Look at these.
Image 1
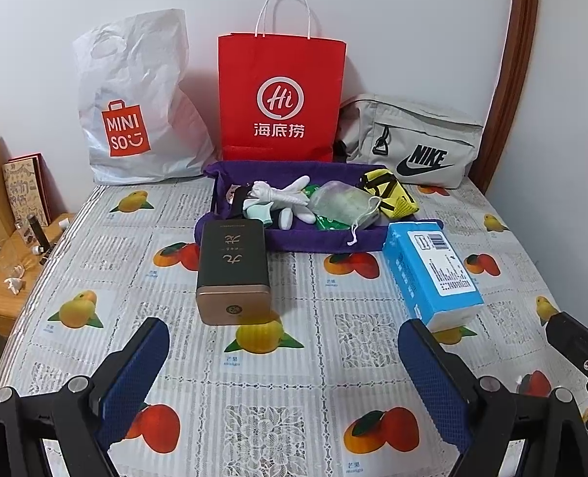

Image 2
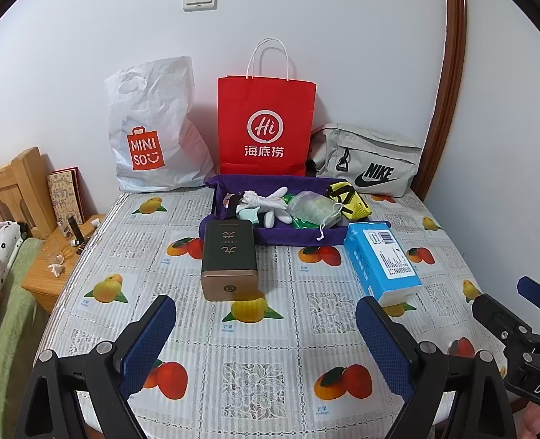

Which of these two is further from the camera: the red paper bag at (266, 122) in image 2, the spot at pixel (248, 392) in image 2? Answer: The red paper bag at (266, 122) in image 2
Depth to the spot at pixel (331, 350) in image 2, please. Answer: 28.5cm
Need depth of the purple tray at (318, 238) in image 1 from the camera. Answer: 42.2cm
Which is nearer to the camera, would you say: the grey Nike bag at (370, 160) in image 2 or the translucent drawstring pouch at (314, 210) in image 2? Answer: The translucent drawstring pouch
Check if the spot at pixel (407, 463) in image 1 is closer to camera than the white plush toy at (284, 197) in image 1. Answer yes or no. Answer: Yes
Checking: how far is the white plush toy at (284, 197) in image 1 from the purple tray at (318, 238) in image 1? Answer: 8.0cm
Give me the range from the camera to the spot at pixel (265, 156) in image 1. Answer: 58.4cm
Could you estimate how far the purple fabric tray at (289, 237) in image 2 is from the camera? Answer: 42.9cm
